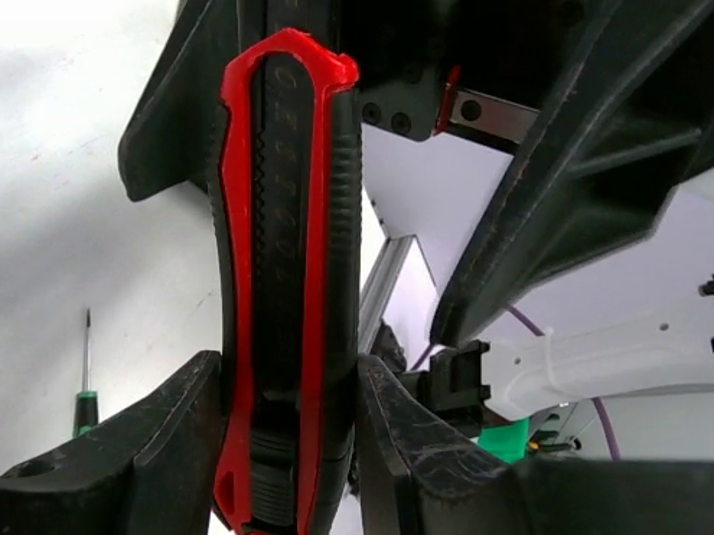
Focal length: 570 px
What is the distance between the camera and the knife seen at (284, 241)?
around 120 millimeters
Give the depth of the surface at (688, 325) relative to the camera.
around 428 millimeters
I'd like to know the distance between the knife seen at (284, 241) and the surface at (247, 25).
around 43 millimeters
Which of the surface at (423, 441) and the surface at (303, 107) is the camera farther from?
the surface at (303, 107)
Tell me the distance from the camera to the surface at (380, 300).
around 695 millimeters
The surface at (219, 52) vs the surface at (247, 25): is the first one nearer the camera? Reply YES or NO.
NO
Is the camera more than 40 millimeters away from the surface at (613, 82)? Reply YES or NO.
YES
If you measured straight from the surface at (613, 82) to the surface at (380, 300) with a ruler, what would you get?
around 602 millimeters
